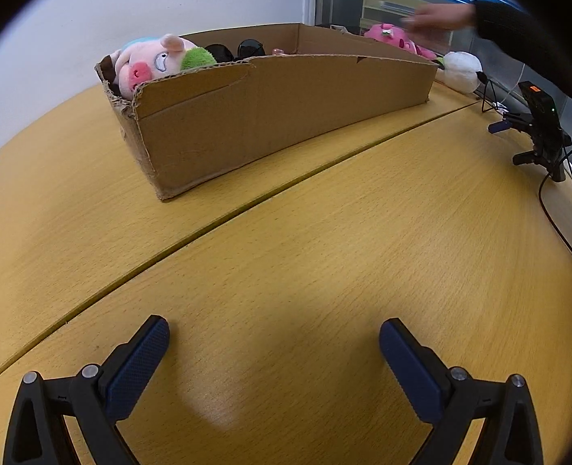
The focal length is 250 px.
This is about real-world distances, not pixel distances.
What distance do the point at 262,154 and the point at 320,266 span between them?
0.101m

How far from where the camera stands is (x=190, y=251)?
0.127m

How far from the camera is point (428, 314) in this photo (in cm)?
10.8

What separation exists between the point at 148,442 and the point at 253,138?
18.6 cm

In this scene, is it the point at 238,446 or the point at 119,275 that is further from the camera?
the point at 119,275

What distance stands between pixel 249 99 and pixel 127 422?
186 mm

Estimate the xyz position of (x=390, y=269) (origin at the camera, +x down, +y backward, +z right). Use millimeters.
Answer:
(19, -125, 56)

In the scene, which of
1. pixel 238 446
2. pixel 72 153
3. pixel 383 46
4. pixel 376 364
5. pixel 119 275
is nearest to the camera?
pixel 238 446

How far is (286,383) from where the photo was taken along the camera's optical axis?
9.0cm

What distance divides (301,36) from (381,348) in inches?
21.97

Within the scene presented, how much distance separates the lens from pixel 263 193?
0.514 feet

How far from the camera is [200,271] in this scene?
0.120 metres

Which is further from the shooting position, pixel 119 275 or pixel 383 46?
pixel 383 46

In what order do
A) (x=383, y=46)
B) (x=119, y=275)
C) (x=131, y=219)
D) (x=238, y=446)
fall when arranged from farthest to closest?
(x=383, y=46) → (x=131, y=219) → (x=119, y=275) → (x=238, y=446)

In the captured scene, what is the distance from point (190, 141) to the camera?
0.134 m

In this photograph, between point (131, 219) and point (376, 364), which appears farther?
point (131, 219)

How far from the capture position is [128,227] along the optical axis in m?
0.136

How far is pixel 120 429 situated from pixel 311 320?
10.5 cm

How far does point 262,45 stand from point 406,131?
1.065 ft

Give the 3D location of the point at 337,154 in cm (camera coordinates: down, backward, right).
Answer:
(-6.3, -19.0, 4.2)

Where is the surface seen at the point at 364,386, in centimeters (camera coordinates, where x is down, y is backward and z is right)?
(6.5, -8.9, 3.5)

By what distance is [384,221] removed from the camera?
0.146m

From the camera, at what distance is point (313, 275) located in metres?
0.121
